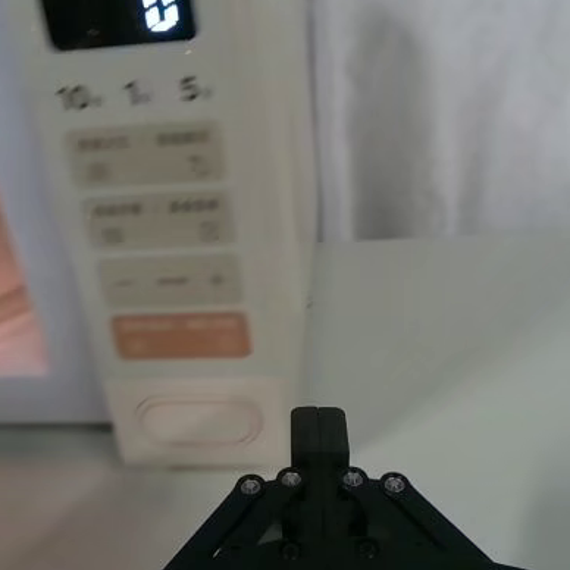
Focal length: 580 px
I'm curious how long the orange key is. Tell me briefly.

Somewhere around 58 millimetres.

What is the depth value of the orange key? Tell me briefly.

Its depth is about 244 millimetres.

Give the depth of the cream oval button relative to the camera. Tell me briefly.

263 millimetres, roughly.

